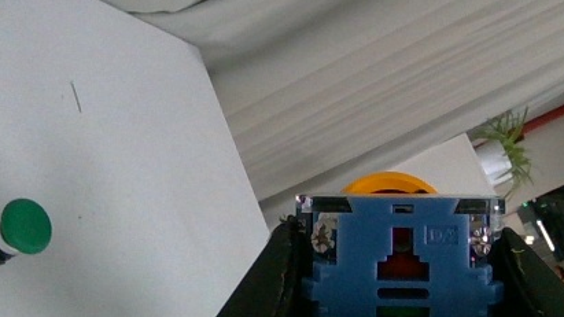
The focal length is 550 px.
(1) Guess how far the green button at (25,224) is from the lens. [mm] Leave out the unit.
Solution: 349
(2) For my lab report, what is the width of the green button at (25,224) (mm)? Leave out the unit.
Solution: 31
